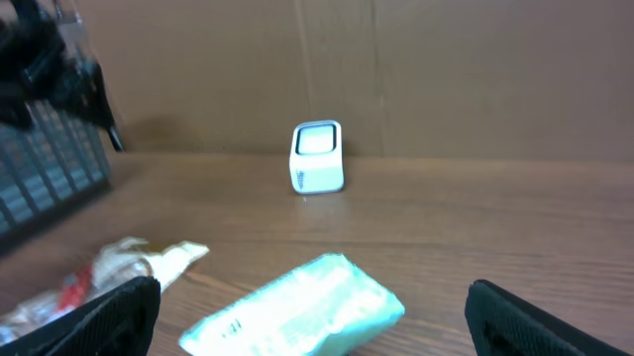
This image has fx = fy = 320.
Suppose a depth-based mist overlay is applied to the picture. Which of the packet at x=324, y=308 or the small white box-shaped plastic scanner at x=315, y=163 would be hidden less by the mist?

the packet

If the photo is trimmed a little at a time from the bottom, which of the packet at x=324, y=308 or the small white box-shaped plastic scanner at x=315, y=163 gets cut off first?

the packet

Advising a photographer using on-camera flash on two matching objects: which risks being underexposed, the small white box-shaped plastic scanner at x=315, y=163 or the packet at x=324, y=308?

the small white box-shaped plastic scanner

